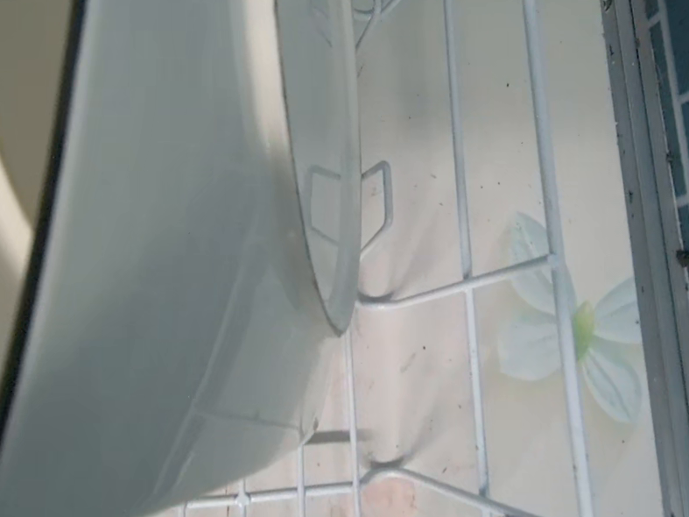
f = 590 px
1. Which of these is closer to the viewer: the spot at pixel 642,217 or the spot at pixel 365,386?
the spot at pixel 365,386
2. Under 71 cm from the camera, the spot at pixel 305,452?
yes
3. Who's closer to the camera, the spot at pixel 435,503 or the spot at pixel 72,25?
the spot at pixel 72,25
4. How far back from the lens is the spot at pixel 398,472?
29.9 cm
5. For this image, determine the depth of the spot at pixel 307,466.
29.1 cm
